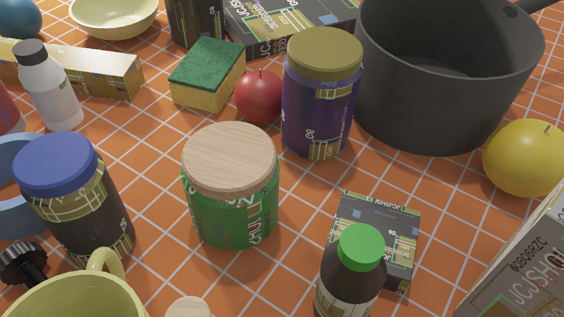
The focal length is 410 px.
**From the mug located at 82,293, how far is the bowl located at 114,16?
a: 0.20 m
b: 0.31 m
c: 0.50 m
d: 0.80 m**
c: 0.50 m

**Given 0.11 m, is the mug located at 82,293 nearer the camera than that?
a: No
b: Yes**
a: No

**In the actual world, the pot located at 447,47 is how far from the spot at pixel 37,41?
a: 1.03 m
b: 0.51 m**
b: 0.51 m

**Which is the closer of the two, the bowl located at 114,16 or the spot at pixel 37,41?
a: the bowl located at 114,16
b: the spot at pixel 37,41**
b: the spot at pixel 37,41

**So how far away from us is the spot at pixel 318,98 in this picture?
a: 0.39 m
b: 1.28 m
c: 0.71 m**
a: 0.39 m

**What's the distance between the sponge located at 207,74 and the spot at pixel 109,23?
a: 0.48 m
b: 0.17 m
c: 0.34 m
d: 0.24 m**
d: 0.24 m

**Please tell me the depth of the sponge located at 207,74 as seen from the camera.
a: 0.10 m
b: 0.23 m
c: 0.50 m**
c: 0.50 m

